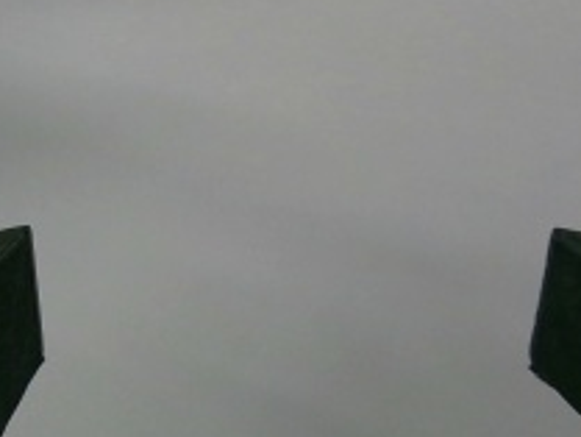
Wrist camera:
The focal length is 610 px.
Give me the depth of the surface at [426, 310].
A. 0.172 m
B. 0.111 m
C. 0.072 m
A
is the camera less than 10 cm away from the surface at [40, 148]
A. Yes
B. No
B
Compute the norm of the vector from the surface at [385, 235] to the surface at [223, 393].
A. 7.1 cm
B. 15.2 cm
A
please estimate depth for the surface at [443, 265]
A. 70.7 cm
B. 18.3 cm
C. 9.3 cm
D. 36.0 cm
B
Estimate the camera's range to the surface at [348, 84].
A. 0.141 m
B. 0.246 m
B
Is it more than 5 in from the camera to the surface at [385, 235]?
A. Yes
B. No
A
